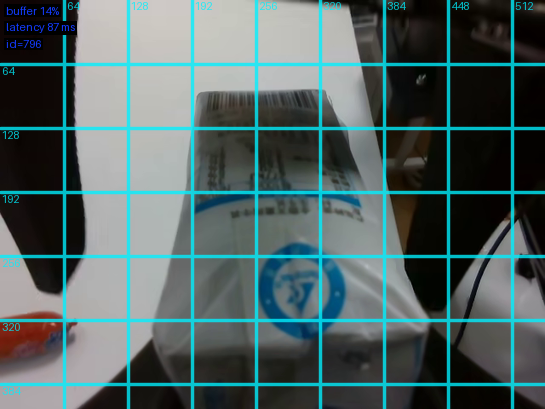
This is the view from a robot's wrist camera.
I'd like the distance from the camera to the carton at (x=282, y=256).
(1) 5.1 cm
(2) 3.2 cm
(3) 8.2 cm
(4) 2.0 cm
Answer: (3)
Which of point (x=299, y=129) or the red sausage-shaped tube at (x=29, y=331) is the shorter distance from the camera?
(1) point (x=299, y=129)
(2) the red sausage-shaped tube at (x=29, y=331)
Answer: (1)
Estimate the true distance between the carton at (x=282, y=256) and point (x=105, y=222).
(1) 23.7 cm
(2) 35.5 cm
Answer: (2)
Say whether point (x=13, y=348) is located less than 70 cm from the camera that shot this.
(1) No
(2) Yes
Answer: (2)
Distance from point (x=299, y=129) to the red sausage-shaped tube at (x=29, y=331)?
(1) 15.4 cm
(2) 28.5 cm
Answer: (2)
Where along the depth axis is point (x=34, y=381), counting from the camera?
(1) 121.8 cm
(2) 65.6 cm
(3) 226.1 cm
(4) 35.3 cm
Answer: (4)
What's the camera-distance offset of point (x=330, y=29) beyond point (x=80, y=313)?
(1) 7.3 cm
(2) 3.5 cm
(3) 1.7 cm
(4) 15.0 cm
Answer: (4)
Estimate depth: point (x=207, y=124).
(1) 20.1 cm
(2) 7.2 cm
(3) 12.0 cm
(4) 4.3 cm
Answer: (3)
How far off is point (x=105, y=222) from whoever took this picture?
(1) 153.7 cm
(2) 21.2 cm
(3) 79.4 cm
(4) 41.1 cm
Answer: (4)
